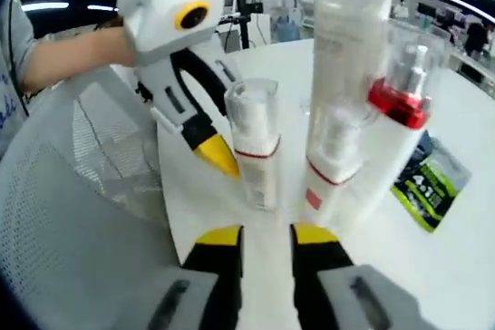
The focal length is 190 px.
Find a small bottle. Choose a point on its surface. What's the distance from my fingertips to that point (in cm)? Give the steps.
Where the fingertips would meet: at (284, 217), depth ≈ 12.8 cm
Small bottle: at (245, 120), depth ≈ 11.0 cm
Forward = object depth - fingertip depth = 11.0 - 12.8 = -1.8 cm
Right of the fingertips ≈ -2.5 cm
Down from the fingertips ≈ -6.7 cm
Straight-line distance = √(forward² + right² + down²) = √((-1.8)² + (-2.5)² + (-6.7)²) = 7.4 cm
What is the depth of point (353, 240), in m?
0.14
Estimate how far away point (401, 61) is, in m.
0.07
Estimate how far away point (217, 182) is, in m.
0.20
